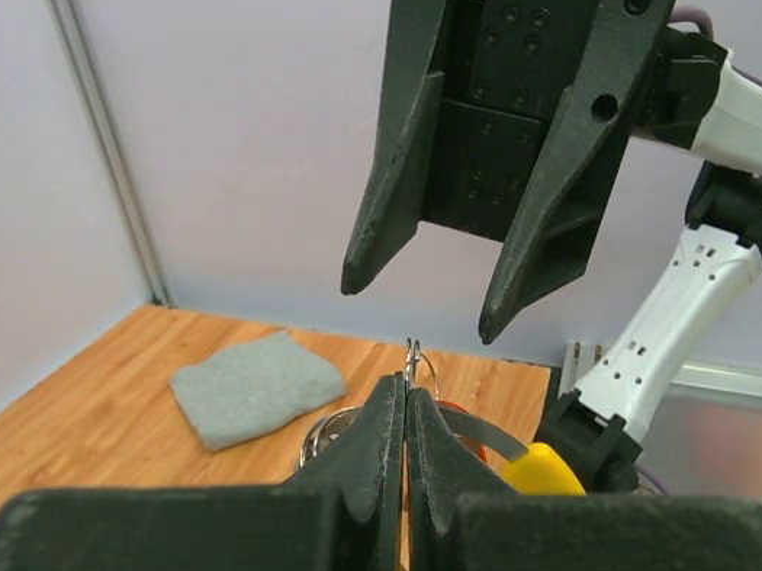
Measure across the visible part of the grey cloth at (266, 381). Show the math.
Real span ≈ 18.9 cm
Edge pixels: (188, 417), (320, 357)
Span in the image = √((320 - 188)² + (417 - 357)²) = 145 px
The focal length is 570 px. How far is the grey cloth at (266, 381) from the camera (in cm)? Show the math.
Depth = focal length × real span / span in the image = 570 × 18.9 / 145 = 74.3 cm
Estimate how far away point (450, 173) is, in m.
0.22
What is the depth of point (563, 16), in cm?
18.6
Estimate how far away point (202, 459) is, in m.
0.68
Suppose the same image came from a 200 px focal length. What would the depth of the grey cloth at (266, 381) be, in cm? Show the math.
Depth = focal length × real span / span in the image = 200 × 18.9 / 145 = 26.1 cm
